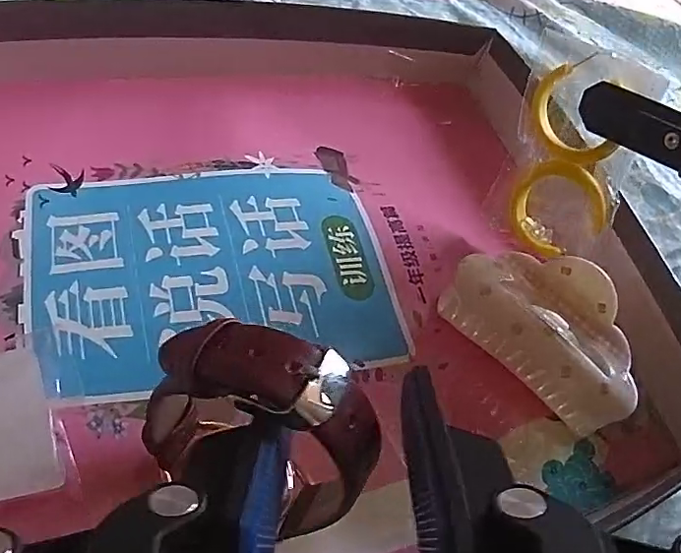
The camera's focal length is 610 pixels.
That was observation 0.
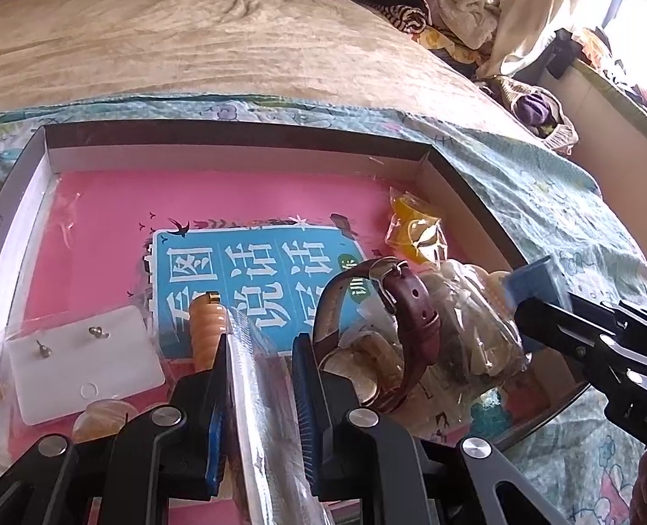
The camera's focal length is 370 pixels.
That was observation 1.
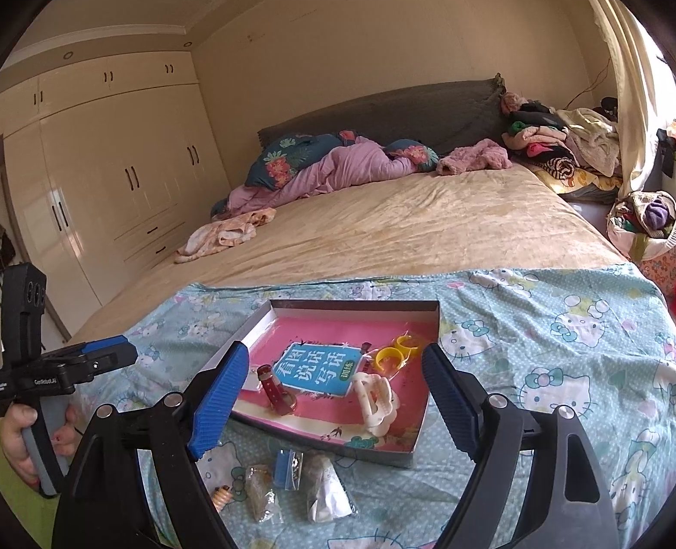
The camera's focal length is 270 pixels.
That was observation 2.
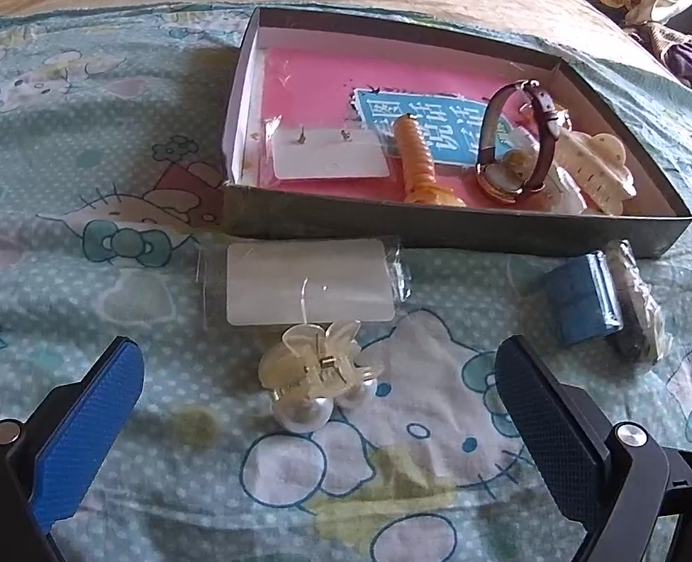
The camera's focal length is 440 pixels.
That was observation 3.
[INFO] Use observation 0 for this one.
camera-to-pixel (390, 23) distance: 264 millimetres.
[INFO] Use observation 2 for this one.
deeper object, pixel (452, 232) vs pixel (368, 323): Pixel (452, 232).
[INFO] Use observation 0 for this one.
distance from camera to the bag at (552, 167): 200 millimetres.
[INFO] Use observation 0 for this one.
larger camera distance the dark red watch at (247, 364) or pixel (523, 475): Pixel (523, 475).
